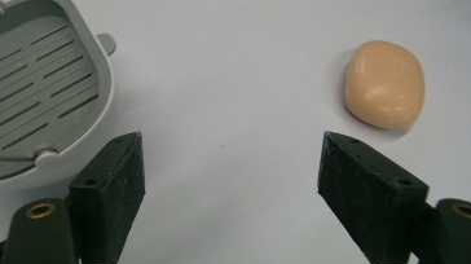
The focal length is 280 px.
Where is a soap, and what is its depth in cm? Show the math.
Position in the image: (384, 84)
Edges: (344, 78), (424, 92)
Size in the image = √((424 − 344)² + (92 − 78)²) = 81 px
True size ≈ 5.7 cm
Distance = focal length × true size ÷ size in the image = 280 × 5.7 ÷ 81 = 19.7 cm
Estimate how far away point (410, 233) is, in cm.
6.8
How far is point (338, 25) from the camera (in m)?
0.286
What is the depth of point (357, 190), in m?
0.080
